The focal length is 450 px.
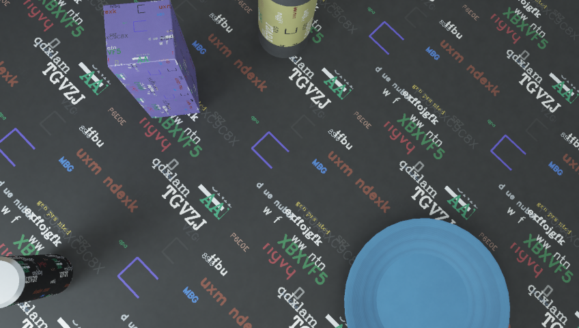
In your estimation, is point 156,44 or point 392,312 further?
point 392,312

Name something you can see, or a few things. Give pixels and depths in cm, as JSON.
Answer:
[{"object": "can", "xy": [33, 277], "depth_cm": 49.7}, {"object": "box", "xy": [151, 57], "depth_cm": 46.5}]

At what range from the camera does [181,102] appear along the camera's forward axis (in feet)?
1.977

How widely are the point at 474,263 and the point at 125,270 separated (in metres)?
0.479

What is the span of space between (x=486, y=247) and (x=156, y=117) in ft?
1.667

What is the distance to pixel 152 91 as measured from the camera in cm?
54.6

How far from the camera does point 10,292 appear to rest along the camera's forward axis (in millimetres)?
473

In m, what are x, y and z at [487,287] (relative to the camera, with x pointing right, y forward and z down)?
(0.273, 0.626, 0.170)

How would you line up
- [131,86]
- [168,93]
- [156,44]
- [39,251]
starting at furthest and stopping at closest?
[39,251]
[168,93]
[131,86]
[156,44]

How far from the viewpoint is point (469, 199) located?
26.01 inches

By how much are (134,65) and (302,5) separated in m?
0.205

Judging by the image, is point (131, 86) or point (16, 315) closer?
point (131, 86)

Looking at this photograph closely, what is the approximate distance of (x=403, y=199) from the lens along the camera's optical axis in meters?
0.654

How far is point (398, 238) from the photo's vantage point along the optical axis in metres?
0.629

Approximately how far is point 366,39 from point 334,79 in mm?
82

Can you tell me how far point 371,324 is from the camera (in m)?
0.612

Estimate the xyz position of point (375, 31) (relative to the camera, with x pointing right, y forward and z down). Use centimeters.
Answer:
(13.3, 69.7, -20.4)

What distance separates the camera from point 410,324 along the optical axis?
620mm
